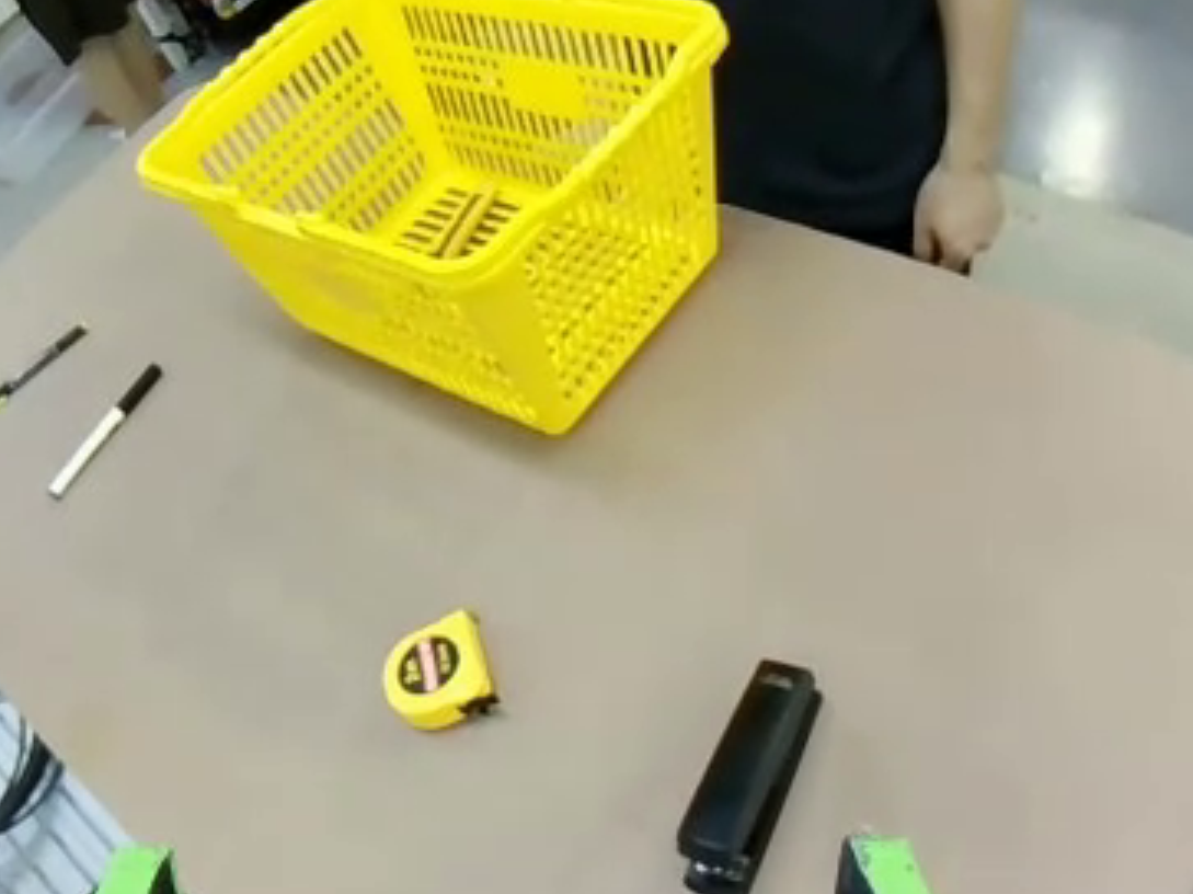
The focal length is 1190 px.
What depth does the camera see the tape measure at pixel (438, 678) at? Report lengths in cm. 65.9 centimetres
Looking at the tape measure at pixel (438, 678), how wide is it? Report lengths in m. 0.059 metres
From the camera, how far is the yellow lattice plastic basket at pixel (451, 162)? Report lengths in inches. 37.3 inches
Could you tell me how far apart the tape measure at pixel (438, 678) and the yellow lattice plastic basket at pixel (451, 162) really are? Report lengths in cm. 47.1 centimetres
